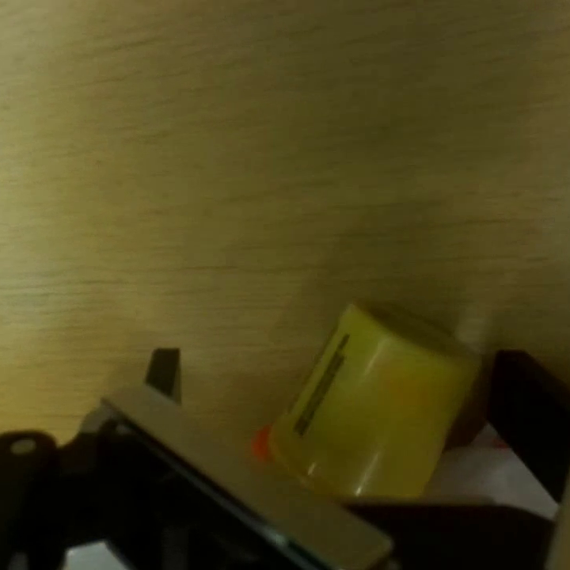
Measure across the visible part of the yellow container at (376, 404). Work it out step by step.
Actual size: about 3.8 cm
Edges: (311, 371), (444, 445)
Size in the image = sqrt((444 - 311)^2 + (445 - 371)^2) = 152 px
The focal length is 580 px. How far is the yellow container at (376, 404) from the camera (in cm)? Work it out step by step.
Depth = focal length * actual size / size in the image = 580 * 3.8 / 152 = 14.5 cm
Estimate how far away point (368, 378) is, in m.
0.143
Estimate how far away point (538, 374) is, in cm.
14.5
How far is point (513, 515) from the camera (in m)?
0.091
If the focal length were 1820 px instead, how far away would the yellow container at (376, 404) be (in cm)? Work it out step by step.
Depth = focal length * actual size / size in the image = 1820 * 3.8 / 152 = 45.5 cm
